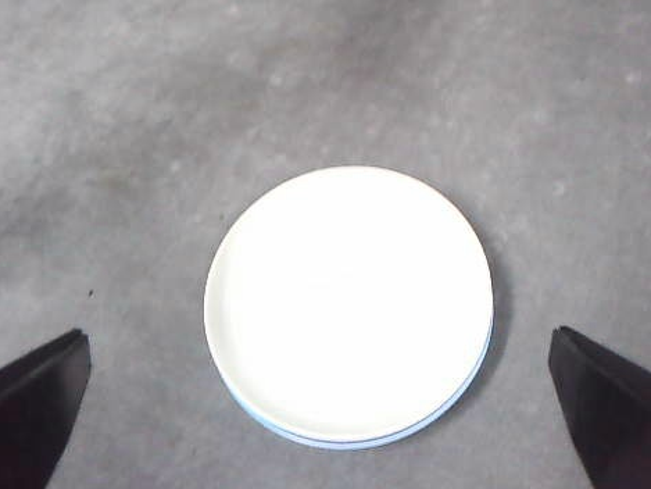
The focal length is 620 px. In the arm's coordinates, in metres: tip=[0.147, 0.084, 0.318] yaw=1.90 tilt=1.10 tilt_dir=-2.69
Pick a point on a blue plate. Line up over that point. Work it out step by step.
Blue plate: at (453, 400)
Going straight down, the gripper lands: below the image
Offset right in the image ≈ 0.020 m
Offset up in the image ≈ 0.106 m
Image right, in the arm's axes = (cos(yaw), sin(yaw)) = (cos(1.90), sin(1.90)) = (-0.323, 0.946)
Image up, in the arm's axes = (-sin(yaw), cos(yaw)) = (-0.946, -0.323)
Move = offset right * image right + offset up * image up = 0.020 * (-0.323, 0.946) + 0.106 * (-0.946, -0.323) = (-0.107, -0.015) m
Goal = tip + move = (0.147, 0.084) + (-0.107, -0.015) = (0.040, 0.069) m
Distance to move = sqrt((-0.107)^2 + (-0.015)^2) = 0.108 m
Lined up before moving (within 0.02 m)? 0.108 >= 0.02, so no
